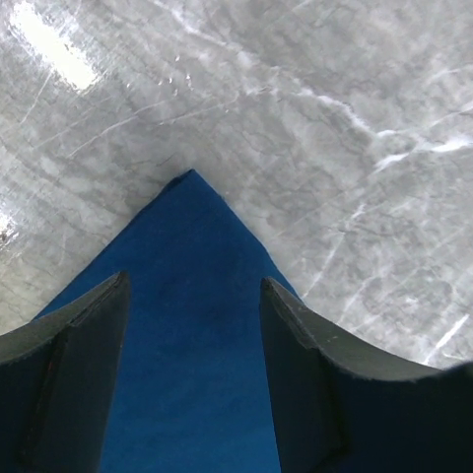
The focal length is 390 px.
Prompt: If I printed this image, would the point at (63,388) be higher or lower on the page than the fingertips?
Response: lower

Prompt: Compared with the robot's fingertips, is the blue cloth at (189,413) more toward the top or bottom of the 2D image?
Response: bottom

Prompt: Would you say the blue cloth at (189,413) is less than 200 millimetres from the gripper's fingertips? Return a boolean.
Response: true

